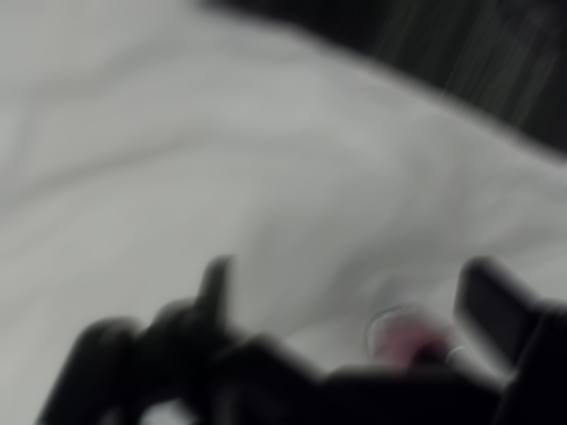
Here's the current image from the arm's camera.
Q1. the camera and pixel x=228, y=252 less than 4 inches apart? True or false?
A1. False

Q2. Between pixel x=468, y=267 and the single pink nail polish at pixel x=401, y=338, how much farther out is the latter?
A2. 2.0 inches

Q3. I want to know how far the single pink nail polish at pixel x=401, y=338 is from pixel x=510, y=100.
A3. 46.9 inches

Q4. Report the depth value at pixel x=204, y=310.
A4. 4.7 inches

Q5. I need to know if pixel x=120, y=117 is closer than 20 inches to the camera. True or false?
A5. True

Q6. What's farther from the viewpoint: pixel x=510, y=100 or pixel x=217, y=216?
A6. Pixel x=510, y=100

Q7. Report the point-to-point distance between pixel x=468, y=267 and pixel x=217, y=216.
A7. 5.1 inches

